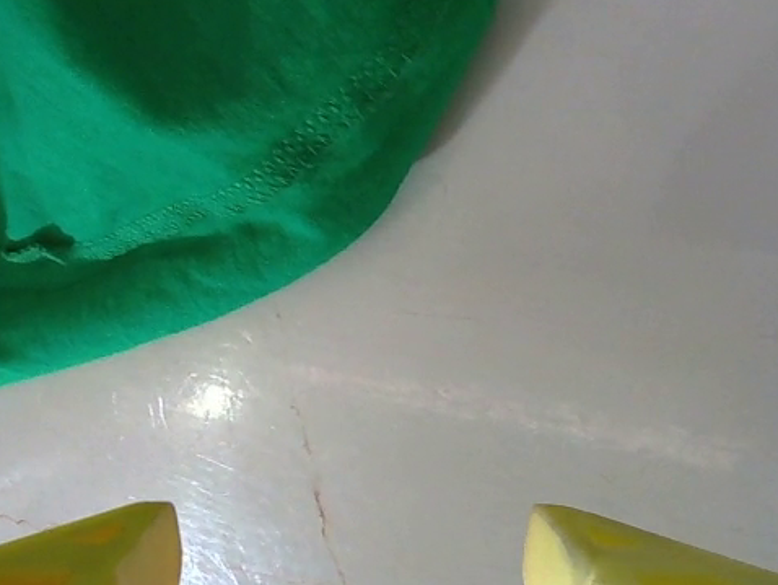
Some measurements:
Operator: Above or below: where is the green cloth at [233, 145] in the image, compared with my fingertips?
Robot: Above.
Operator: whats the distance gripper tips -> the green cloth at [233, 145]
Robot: 2.6 inches.
